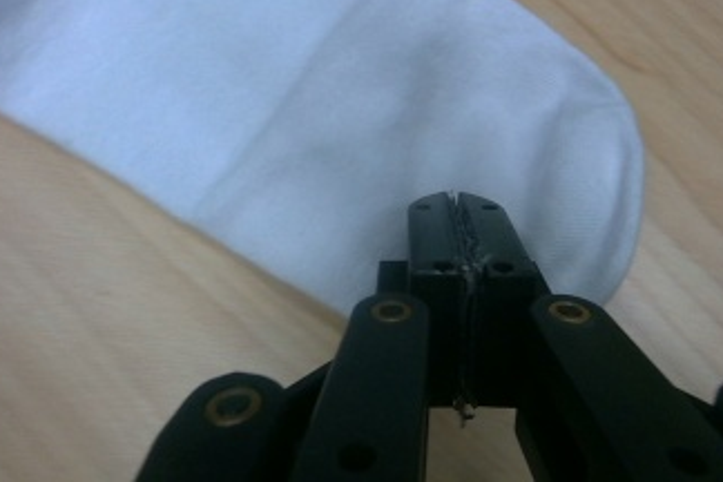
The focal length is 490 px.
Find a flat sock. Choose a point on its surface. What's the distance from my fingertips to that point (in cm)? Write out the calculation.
Where the fingertips would meet: pixel (441, 242), depth ~ 11.2 cm
Flat sock: pixel (300, 114), depth ~ 11.7 cm
Ahead = object depth - fingertip depth = 11.7 - 11.2 = 0.5 cm
Right of the fingertips ~ -3.4 cm
Down from the fingertips ~ -3.0 cm
Distance = sqrt(ahead**2 + right**2 + down**2) = sqrt(0.5**2 + (-3.4)**2 + (-3.0)**2) = 4.6 cm
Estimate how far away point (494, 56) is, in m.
0.106
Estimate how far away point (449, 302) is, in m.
0.078
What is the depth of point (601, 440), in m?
0.050
